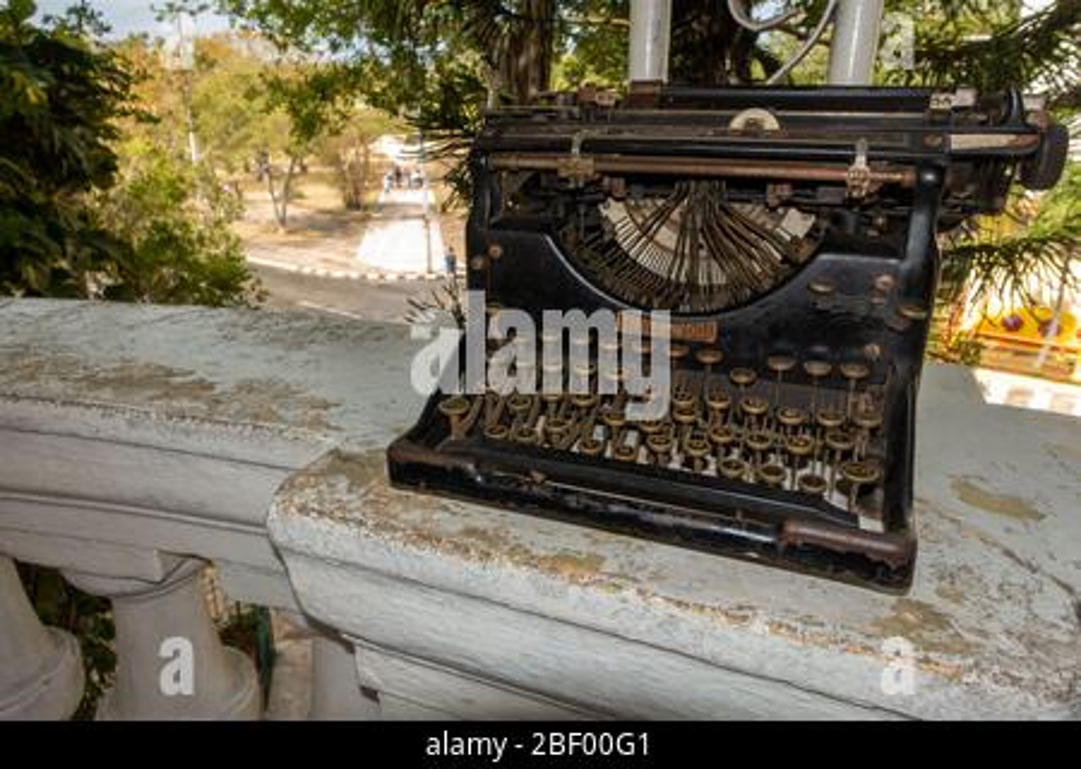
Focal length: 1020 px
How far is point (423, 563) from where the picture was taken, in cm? ~49.4 cm
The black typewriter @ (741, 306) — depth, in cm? ~59.5 cm
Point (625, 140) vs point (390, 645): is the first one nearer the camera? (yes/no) no
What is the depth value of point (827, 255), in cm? ~57.1 cm
